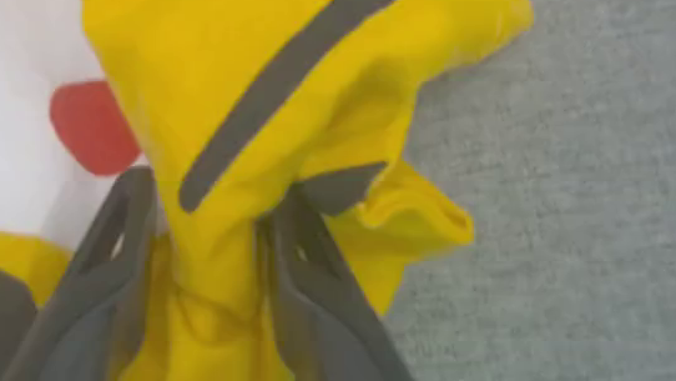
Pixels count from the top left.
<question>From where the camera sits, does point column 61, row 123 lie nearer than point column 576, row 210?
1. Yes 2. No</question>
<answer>1</answer>
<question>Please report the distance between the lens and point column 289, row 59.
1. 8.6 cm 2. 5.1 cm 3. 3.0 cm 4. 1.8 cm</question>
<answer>1</answer>
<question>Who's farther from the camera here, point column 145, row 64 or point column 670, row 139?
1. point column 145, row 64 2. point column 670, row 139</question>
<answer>2</answer>
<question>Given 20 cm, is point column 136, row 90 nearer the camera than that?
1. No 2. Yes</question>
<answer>2</answer>
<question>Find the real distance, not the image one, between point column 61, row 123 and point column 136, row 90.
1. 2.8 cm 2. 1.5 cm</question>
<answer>1</answer>
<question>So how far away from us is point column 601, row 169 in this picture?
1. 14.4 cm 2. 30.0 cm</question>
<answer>1</answer>
